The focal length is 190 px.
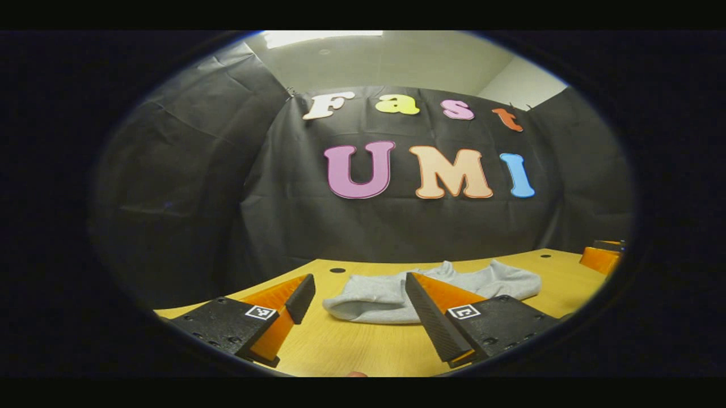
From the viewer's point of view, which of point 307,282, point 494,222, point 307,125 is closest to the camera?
point 307,282

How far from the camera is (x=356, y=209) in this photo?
0.73m

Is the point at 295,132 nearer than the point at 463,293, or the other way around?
the point at 463,293

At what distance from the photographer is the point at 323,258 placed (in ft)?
2.35

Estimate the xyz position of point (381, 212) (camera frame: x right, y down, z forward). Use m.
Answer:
(0.075, 0.020, 0.712)

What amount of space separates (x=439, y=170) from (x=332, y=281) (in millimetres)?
636

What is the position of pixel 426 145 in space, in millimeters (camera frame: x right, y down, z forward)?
(295, -326, 752)

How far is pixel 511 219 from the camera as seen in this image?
0.60m

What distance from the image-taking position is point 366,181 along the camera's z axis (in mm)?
742

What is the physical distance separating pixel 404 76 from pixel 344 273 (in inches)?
56.05

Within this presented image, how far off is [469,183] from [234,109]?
1.12m

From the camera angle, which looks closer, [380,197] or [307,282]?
[307,282]

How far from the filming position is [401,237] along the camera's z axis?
69.8cm

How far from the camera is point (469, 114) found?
755 millimetres

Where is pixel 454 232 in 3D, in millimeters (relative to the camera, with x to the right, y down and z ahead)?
(380, 118, 679)

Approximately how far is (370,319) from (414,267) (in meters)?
0.42

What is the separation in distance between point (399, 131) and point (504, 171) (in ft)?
1.83

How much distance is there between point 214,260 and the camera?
0.49 m

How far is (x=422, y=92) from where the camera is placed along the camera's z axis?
825 mm

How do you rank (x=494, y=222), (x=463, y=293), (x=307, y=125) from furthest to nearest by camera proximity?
(x=307, y=125) > (x=494, y=222) > (x=463, y=293)

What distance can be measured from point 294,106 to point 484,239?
124.8 cm

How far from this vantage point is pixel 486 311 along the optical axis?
6.0cm

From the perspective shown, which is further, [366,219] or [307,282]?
[366,219]
